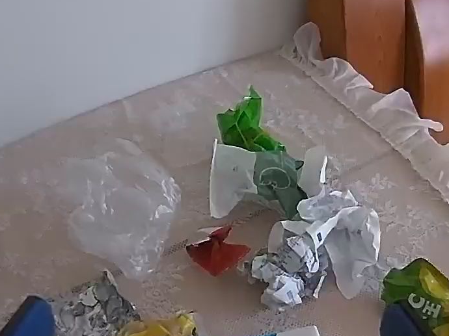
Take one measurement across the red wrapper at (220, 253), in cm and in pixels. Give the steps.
Real size ≈ 3.7 cm
Endpoints: (208, 233), (229, 269)
Size in pixels = √((229 − 208)² + (269 − 233)²) = 42 px
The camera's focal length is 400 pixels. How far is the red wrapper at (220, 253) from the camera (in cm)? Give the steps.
Distance from the camera = focal length × real size ÷ size in pixels = 400 × 3.7 ÷ 42 = 35.2 cm
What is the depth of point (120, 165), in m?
0.34
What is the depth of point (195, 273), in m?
0.36
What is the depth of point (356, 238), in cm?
32.7
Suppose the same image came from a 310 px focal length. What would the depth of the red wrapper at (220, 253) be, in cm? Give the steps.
Distance from the camera = focal length × real size ÷ size in pixels = 310 × 3.7 ÷ 42 = 27.3 cm
